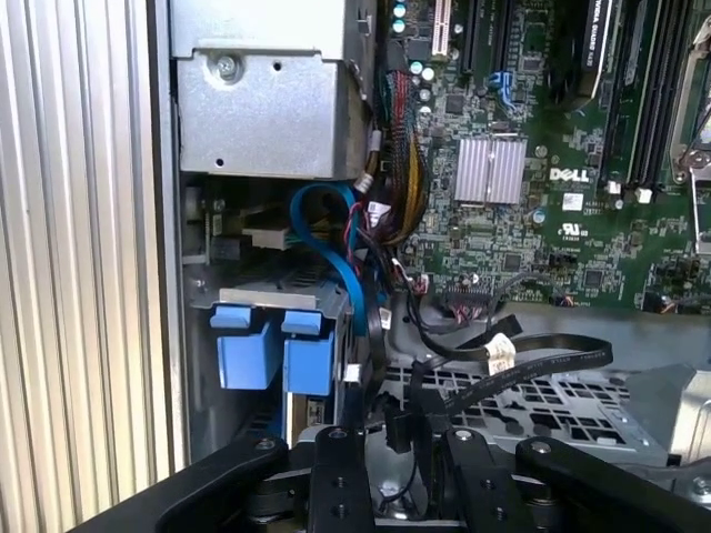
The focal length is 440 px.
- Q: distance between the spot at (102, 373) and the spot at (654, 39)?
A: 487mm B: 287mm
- A
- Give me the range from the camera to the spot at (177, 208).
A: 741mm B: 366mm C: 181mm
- C
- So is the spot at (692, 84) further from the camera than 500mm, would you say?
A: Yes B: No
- B
